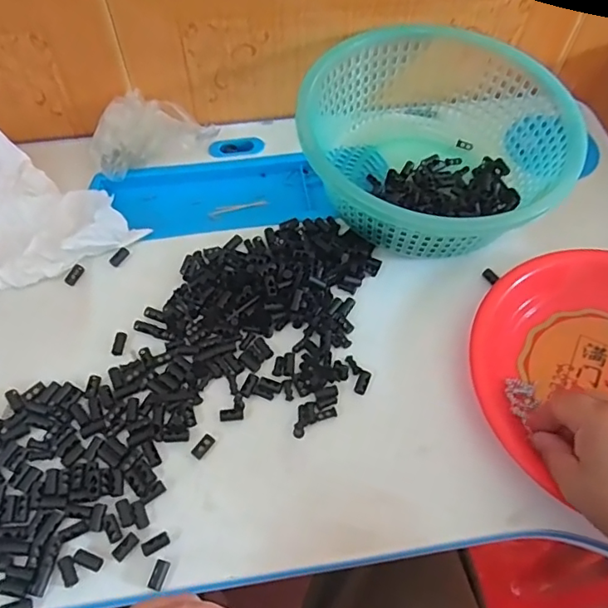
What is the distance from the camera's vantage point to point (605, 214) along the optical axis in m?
0.60

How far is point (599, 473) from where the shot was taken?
1.088ft

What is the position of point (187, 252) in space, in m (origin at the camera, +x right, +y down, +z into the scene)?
(-0.106, -0.046, 0.495)

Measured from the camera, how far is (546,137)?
513 millimetres

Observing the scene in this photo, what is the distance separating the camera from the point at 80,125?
576mm

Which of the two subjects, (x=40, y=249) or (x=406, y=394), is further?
(x=40, y=249)

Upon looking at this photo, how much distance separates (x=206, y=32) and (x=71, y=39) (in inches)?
4.88

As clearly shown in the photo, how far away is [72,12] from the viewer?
1.579 feet

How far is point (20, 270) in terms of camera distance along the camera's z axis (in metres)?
0.48

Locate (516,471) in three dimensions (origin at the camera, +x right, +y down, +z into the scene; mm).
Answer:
(152, 120, 391)

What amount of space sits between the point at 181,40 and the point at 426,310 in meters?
0.34

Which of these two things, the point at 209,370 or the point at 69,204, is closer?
the point at 209,370

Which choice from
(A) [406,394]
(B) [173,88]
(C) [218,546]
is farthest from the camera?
(B) [173,88]

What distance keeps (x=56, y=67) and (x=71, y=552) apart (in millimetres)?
431

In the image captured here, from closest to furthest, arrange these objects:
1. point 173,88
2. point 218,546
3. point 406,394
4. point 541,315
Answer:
point 218,546, point 406,394, point 541,315, point 173,88

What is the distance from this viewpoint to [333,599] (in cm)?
46.8

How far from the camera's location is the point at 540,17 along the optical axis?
1.846ft

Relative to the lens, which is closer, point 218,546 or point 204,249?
point 218,546

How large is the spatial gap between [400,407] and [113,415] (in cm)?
21.9

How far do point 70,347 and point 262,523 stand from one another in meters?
0.21

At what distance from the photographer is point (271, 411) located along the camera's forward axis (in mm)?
420

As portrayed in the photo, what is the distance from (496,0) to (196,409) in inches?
19.05

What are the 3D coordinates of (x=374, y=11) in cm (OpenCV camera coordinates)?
(6.7, -28.1, 52.3)
